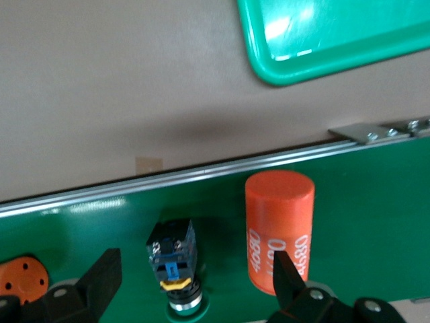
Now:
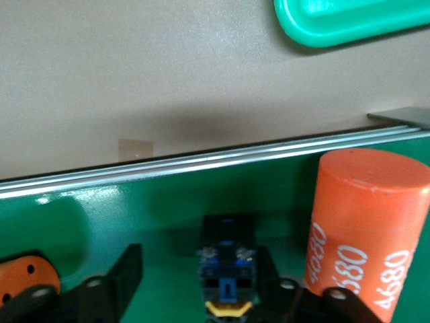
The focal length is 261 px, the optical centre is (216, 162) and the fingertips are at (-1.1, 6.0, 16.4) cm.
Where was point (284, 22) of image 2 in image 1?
[256, 68]
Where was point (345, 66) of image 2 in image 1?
[307, 95]
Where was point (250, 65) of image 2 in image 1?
[234, 97]
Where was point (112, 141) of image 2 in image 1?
[130, 159]
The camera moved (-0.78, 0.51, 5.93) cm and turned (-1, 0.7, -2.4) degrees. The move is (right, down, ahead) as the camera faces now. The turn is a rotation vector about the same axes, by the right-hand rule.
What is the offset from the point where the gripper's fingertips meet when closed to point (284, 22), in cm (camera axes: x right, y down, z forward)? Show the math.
Same point in image 1: (256, 68)
Lens distortion: small
With the camera's turn undone = (256, 68) rotated by (1, -0.7, 2.4) degrees = (257, 65)
Parallax in y = 65 - 22 = 43 px
Pixels from centre = 65 - 162 = -97 px
Depth = (focal length × move down - pixels from centre × move ahead) / parallax = (261 × 0.51 - (-97) × 5.93) / 43 = (133.11 - (-575.21)) / 43 = 708.32 / 43 = 16.5 cm
Right of the camera = (x - centre x) × depth / focal length = (284 - 216) × 16.5 / 261 = 4.3 cm
Down from the camera = (y - centre y) × depth / focal length = (22 - 162) × 16.5 / 261 = -8.9 cm
From the fingertips = (right, down, depth) - fingertips = (4.3, -8.9, 16.5) - (-1.1, 6.0, 16.4) = (5.4, -14.9, 0.1) cm
Would closing now pinch that exact spot? no
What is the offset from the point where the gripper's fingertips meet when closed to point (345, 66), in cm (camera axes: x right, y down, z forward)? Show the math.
Same point in image 1: (307, 95)
Lens distortion: small
With the camera's turn undone = (307, 95) rotated by (1, -0.7, 2.4) degrees = (307, 94)
Parallax in x = 307 - 345 = -38 px
Pixels from centre = 307 - 216 = 91 px
Depth = (focal length × move right - pixels from centre × move ahead) / parallax = (261 × (-0.78) - 91 × 5.93) / (-38) = (-203.58 - 539.63) / (-38) = -743.21 / (-38) = 19.6 cm
Right of the camera = (x - centre x) × depth / focal length = (345 - 216) × 19.6 / 261 = 9.7 cm
Down from the camera = (y - centre y) × depth / focal length = (66 - 162) × 19.6 / 261 = -7.2 cm
From the fingertips = (right, down, depth) - fingertips = (9.7, -7.2, 19.6) - (-1.1, 6.0, 16.4) = (10.8, -13.2, 3.2) cm
Would closing now pinch that exact spot? no
